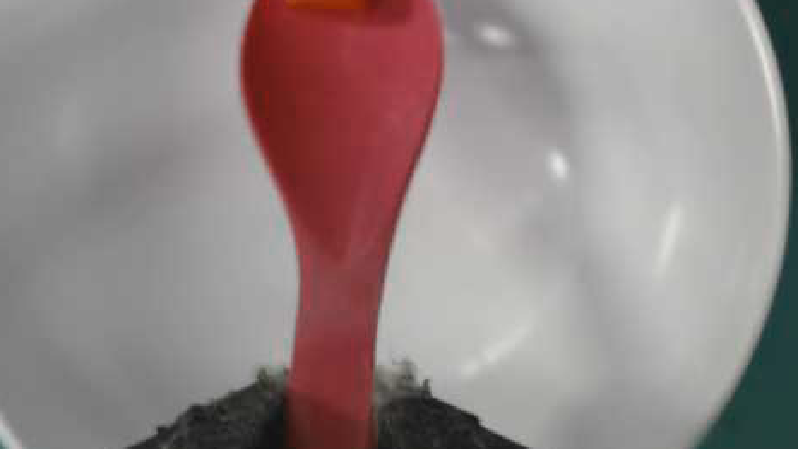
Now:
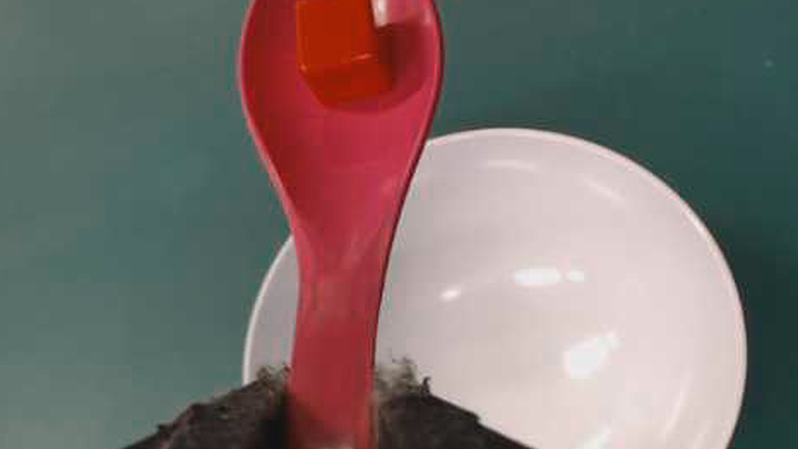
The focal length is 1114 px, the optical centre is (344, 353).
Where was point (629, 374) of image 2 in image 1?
[564, 149]
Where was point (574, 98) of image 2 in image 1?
out of view
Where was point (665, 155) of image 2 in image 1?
out of view
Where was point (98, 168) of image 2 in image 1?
out of view
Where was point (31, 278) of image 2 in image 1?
out of view
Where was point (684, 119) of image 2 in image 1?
out of view
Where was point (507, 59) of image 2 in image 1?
out of view
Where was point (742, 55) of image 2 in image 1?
out of view
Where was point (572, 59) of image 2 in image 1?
out of view
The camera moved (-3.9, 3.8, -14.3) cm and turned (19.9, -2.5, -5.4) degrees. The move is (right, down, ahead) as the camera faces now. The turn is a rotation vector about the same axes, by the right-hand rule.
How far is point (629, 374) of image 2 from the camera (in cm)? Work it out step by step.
Match in image 1: (564, 149)
Lens distortion: small
Corrected for the turn = (564, 149) rotated by (-19.9, 2.5, 5.4) degrees = (615, 564)
Shift in y = 564 − 374 = 190 px
Pixels from centre = 564 − 353 = 211 px
Depth = (focal length × move down − pixels from centre × move ahead) / shift = (1114 × 3.8 − 211 × (-14.3)) / 190 = (4233.2 − (-3017.3)) / 190 = 7250.5 / 190 = 38.2 cm
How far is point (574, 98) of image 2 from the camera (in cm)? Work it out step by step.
Match in image 1: out of view, so can't triangulate
Depth by eye ≈ 44.5 cm
